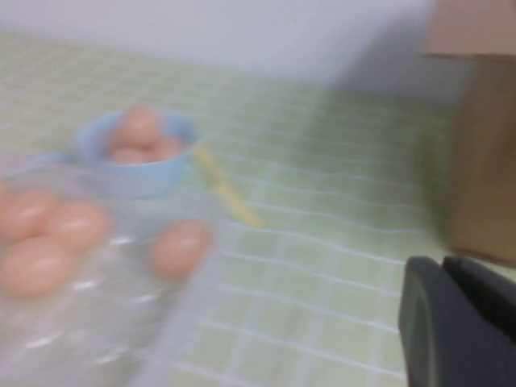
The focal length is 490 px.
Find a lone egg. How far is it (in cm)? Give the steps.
Position in the image: (179, 246)
Opposite edges: (161, 274), (197, 221)
Span in pixels = √((197 - 161)² + (274 - 221)²) = 64 px
Physical span ≈ 5.3 cm
Distance from the camera = focal length × physical span / span in pixels = 490 × 5.3 / 64 = 40.6 cm
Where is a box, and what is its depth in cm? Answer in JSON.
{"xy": [97, 339], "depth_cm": 34.6}
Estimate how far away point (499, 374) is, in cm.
6.6
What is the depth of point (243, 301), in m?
0.384
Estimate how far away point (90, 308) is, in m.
0.369
